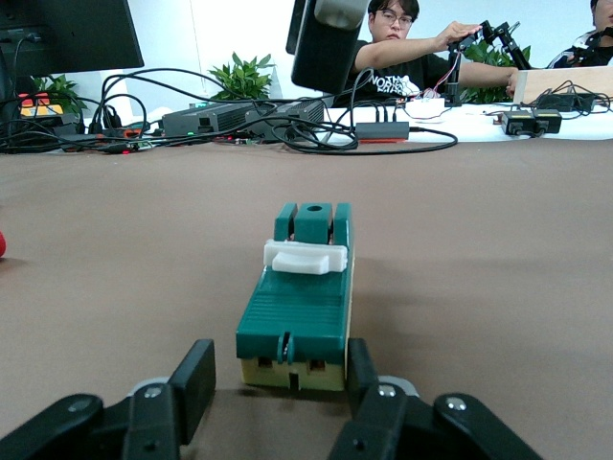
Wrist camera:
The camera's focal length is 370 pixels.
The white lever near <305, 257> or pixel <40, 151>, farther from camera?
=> Pixel <40, 151>.
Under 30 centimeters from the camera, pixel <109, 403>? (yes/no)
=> Yes.
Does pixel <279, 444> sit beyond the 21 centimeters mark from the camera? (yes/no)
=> No.
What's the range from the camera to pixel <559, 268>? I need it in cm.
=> Approx. 23.0 centimeters.
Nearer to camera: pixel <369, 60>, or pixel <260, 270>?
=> Pixel <260, 270>.
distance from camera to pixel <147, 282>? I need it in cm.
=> Approx. 24.3 centimeters.
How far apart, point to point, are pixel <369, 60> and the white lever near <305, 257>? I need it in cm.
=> Approx. 148.9 centimeters.
